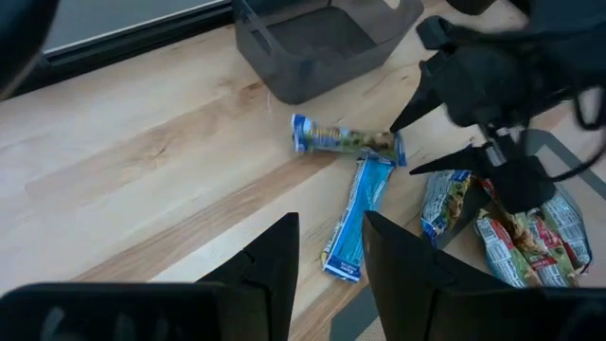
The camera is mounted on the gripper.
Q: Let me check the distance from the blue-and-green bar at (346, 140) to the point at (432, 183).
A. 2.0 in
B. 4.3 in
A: B
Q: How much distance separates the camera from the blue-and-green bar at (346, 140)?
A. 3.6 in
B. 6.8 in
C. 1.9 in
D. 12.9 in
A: D
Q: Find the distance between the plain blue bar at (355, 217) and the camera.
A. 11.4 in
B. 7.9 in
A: A
